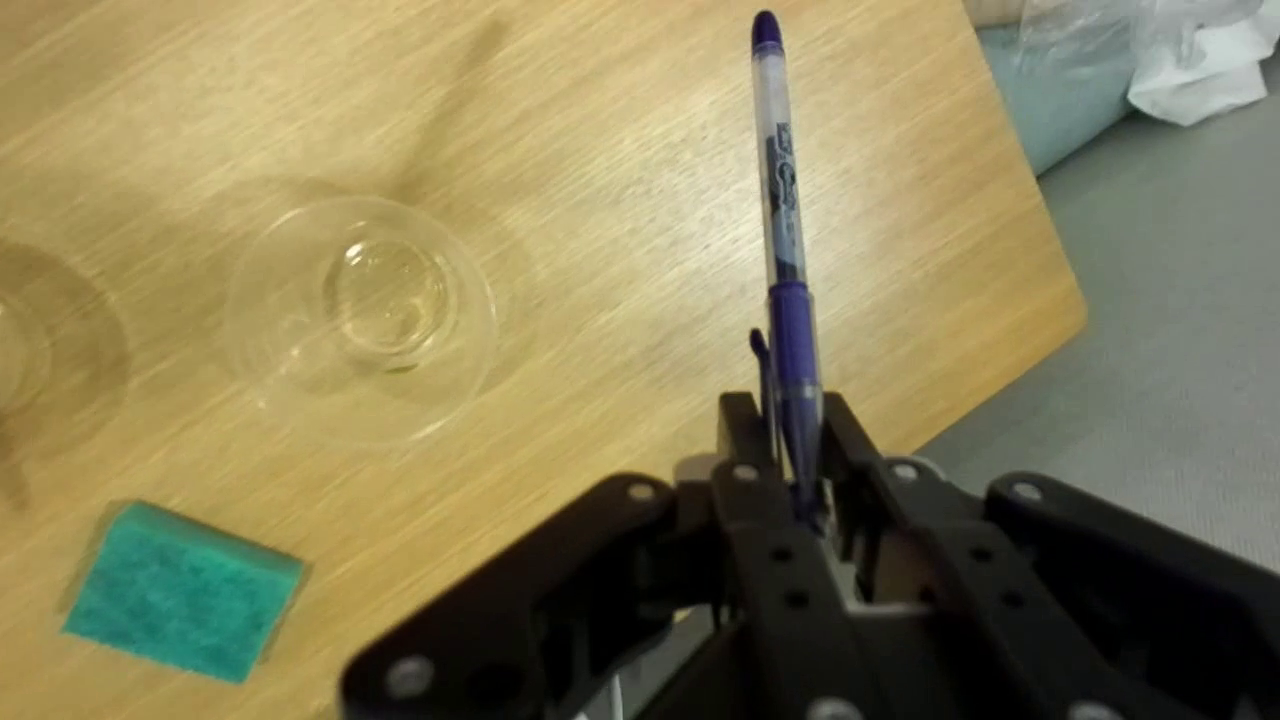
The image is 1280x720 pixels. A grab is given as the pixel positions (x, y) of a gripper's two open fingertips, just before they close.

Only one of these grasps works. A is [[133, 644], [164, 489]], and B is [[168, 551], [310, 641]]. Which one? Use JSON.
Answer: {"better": "A", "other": "finger_hits_object"}

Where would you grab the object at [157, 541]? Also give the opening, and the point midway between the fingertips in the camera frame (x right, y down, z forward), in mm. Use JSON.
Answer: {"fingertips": [[92, 555], [289, 610]], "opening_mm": 90, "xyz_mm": [-218, 107, 354]}

